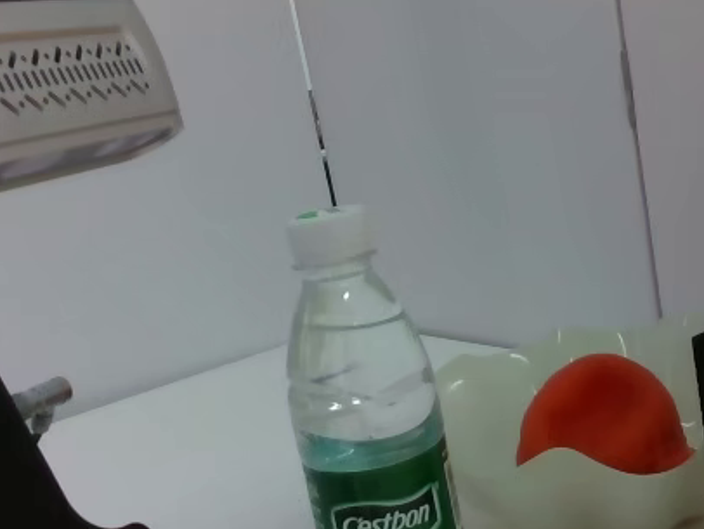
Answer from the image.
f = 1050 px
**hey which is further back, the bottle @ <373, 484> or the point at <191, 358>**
My answer is the point at <191, 358>.

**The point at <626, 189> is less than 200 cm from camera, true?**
Yep.

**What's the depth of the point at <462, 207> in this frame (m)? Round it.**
Its depth is about 0.85 m.

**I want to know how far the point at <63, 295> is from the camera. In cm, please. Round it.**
I'd estimate 90 cm.

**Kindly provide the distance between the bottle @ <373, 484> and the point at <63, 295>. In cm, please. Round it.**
approx 57 cm

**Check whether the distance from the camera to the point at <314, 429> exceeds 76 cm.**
Nope.

